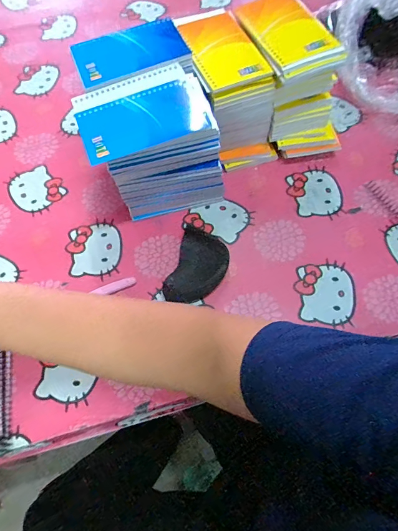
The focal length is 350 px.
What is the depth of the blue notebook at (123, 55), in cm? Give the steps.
Edge pixels: (77, 69), (181, 37)
Real span ~ 13.1 cm
Apparent span = sqrt((181 - 77)**2 + (69 - 37)**2) = 109 px
Depth = focal length * real span / apparent span = 350 * 13.1 / 109 = 42.1 cm
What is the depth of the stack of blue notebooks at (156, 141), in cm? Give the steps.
Edge pixels: (133, 76), (177, 211)
Real span ~ 18.3 cm
Apparent span = sqrt((177 - 133)**2 + (211 - 76)**2) = 142 px
Depth = focal length * real span / apparent span = 350 * 18.3 / 142 = 45.1 cm
